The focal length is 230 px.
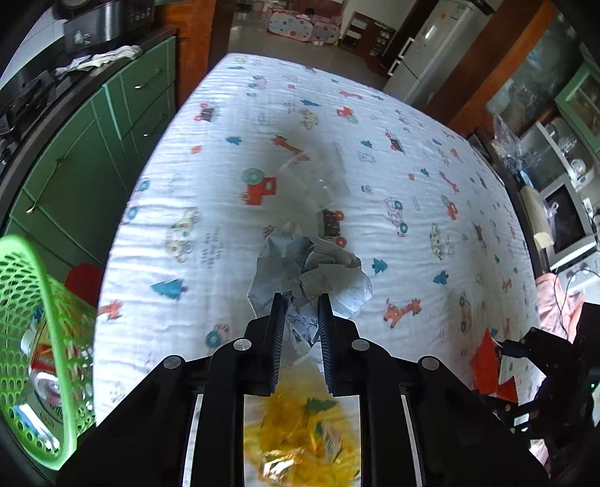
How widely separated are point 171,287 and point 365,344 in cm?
15.0

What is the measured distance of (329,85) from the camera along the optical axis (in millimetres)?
356

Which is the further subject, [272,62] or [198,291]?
[272,62]

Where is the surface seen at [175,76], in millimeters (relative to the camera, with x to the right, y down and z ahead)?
(-518, -675, 660)

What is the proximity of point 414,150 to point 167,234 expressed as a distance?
1.246ft

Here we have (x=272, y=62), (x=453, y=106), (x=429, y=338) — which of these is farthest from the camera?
(x=453, y=106)

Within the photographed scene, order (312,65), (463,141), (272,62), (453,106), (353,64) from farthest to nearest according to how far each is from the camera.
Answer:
1. (353,64)
2. (312,65)
3. (453,106)
4. (463,141)
5. (272,62)

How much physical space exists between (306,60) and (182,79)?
2.196 m

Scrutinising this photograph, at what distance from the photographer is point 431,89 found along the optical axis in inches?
48.83

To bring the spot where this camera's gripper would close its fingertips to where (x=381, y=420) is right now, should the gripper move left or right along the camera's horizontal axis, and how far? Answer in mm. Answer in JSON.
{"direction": "right", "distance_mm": 21}

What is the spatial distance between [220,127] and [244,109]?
2.01 inches

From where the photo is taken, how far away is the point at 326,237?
8.51 inches

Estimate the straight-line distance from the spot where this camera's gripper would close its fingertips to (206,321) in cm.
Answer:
8.1

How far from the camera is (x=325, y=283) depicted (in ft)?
0.401

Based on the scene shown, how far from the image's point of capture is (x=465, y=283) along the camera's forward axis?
252 mm

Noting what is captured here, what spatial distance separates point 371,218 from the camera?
242 millimetres

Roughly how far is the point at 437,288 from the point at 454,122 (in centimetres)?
98.6

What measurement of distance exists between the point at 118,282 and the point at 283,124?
254 millimetres

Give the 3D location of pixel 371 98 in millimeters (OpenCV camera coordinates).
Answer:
(139, -286, 384)

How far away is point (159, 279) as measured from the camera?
158mm

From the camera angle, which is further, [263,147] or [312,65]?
[312,65]

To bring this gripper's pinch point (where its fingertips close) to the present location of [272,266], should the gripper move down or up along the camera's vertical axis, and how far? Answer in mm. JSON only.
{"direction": "up", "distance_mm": 21}

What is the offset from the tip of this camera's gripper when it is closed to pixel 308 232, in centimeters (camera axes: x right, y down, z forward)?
(0.6, -4.3, 8.2)

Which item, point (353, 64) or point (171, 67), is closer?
point (171, 67)

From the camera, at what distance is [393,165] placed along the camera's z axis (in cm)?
29.8

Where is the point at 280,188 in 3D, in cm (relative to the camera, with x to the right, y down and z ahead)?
(-2.2, -5.3, 22.5)

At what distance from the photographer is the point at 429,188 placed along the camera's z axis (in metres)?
0.305
